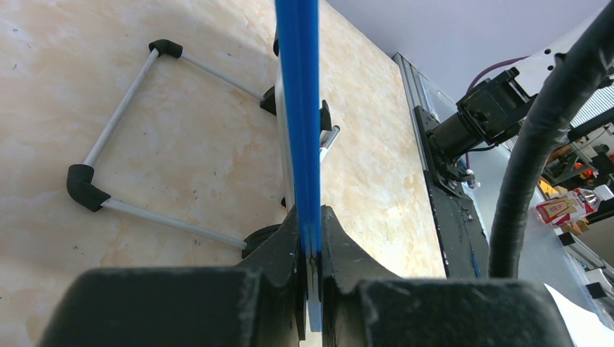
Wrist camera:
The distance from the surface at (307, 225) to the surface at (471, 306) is 5.4 centimetres.
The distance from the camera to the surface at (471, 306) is 3.2 centimetres.
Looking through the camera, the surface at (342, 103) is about 41.0 centimetres away.
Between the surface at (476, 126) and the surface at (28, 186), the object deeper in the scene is the surface at (476, 126).
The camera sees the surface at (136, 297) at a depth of 3.2 centimetres.
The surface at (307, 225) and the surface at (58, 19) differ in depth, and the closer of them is the surface at (307, 225).
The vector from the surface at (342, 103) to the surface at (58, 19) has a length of 29.2 centimetres.
